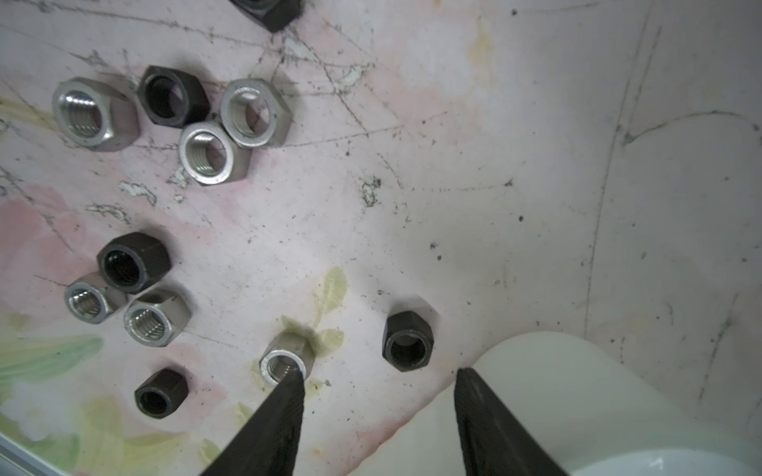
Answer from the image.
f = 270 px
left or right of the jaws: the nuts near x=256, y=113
Left
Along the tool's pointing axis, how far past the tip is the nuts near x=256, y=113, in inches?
2.4 inches
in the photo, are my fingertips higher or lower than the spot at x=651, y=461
Higher
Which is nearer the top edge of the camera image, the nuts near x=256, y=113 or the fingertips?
The nuts near x=256, y=113
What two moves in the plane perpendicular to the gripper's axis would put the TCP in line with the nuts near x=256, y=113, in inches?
2.1 inches to the left, 3.2 inches up
